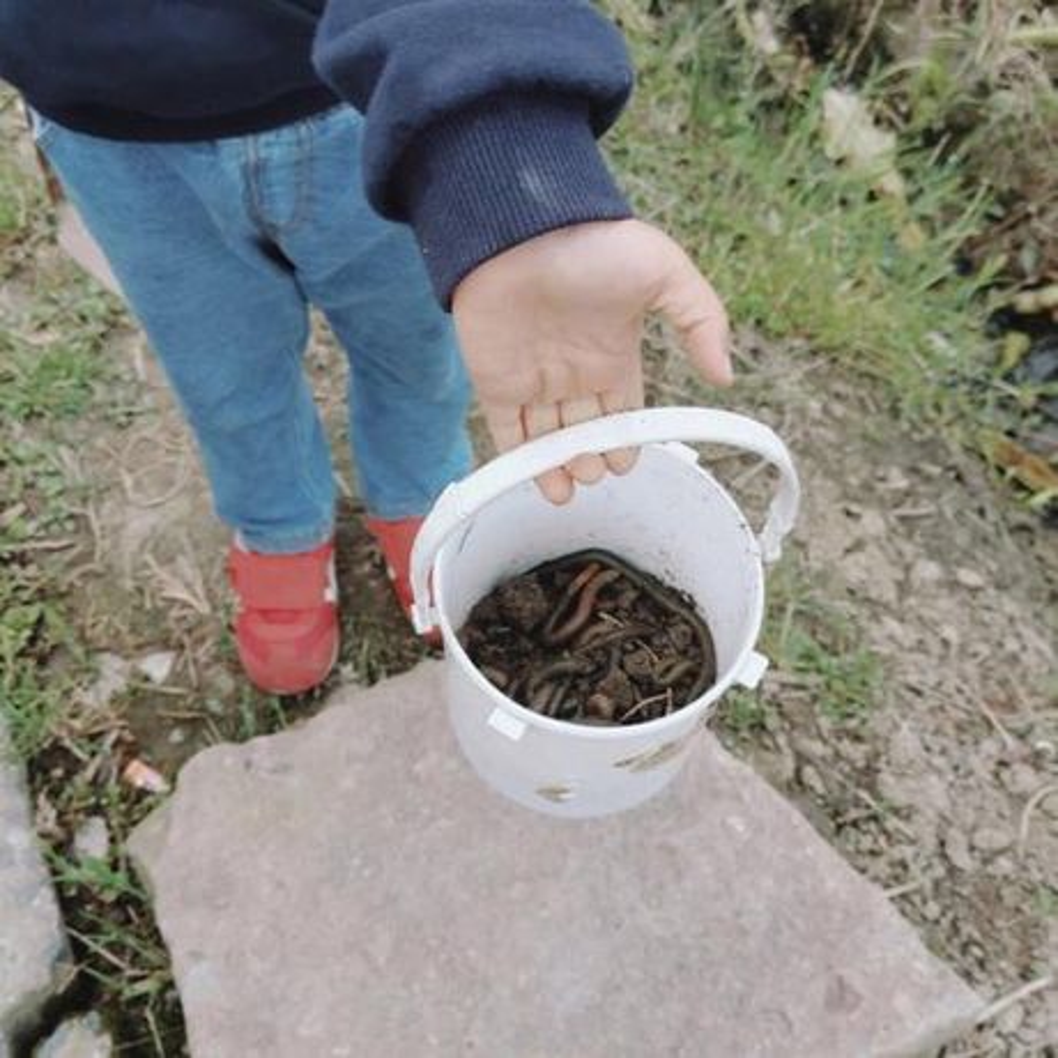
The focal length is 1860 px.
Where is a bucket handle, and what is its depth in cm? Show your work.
Location: (601, 440)
Opposite edges: (422, 527), (776, 435)
Size in the image = √((776 − 422)² + (527 − 435)²) = 366 px
True size ≈ 15.9 cm
Distance = focal length × true size / size in the image = 1860 × 15.9 / 366 = 80.8 cm
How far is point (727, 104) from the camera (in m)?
1.594
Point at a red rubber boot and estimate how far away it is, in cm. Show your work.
Location: (286, 617)
Opposite edges: (279, 555), (293, 693)
Size in the image = √((293 − 279)² + (693 − 555)²) = 139 px
True size ≈ 8.8 cm
Distance = focal length × true size / size in the image = 1860 × 8.8 / 139 = 117.8 cm
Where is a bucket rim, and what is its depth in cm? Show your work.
Location: (619, 730)
Opposite edges: (477, 686), (762, 622)
Size in the image = √((762 − 477)² + (686 − 622)²) = 292 px
True size ≈ 14.6 cm
Distance = focal length × true size / size in the image = 1860 × 14.6 / 292 = 93.0 cm
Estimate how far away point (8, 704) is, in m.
1.159
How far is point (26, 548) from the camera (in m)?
1.248
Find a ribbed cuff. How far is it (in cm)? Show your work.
Location: (502, 182)
Opposite edges: (412, 224), (594, 141)
Size in the image = √((594 − 412)² + (224 − 141)²) = 200 px
True size ≈ 8.1 cm
Distance = focal length × true size / size in the image = 1860 × 8.1 / 200 = 75.3 cm
